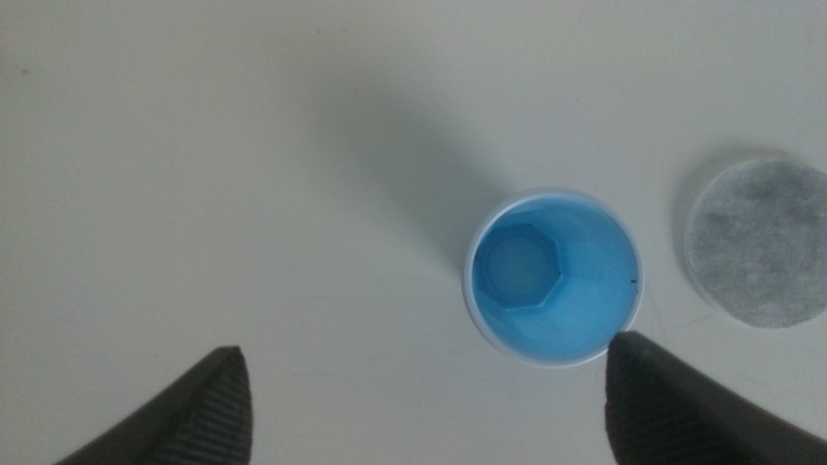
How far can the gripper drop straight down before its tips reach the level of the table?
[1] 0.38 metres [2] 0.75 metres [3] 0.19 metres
[3]
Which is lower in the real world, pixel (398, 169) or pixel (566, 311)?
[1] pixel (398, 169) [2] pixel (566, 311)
[1]
